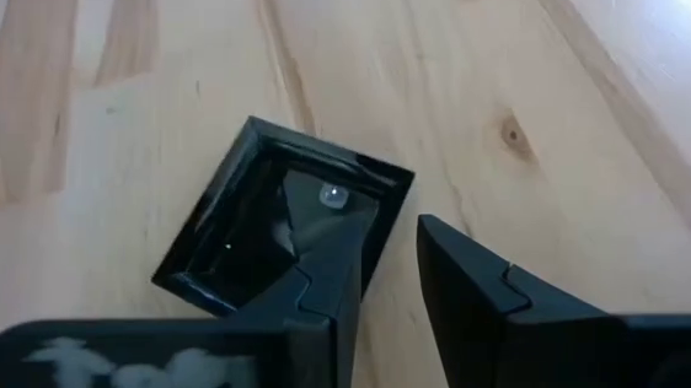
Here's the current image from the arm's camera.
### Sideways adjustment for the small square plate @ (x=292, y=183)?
About 3.4cm left.

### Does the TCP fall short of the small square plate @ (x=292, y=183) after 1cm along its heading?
yes

